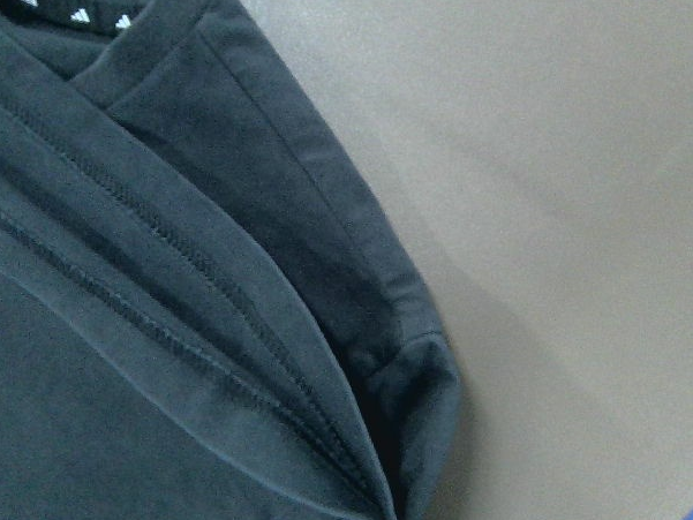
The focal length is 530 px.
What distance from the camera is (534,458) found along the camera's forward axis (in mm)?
169

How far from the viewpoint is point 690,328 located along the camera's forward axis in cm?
16.4

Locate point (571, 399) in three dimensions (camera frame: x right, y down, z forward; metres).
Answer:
(0.071, 0.044, 0.168)

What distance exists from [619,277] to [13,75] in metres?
0.21

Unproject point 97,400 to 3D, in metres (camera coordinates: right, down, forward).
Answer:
(-0.088, 0.050, 0.187)

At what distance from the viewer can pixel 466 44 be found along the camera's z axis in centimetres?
17.5

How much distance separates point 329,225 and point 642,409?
114mm

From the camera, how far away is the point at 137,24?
17.9 cm

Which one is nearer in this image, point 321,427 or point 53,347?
point 321,427

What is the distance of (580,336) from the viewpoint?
0.551 feet

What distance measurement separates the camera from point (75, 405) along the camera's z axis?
188mm

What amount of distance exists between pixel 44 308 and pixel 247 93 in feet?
0.34

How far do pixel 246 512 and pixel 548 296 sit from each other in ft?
0.40

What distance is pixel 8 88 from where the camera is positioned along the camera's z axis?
18.4cm

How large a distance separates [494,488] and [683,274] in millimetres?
89

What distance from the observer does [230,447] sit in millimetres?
171

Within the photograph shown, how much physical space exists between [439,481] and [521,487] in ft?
0.08

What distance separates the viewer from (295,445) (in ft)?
0.55

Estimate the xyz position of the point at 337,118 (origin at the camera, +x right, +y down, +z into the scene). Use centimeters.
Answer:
(-0.3, -4.8, 18.0)

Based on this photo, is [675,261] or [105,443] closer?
[675,261]

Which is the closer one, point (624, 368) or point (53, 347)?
point (624, 368)
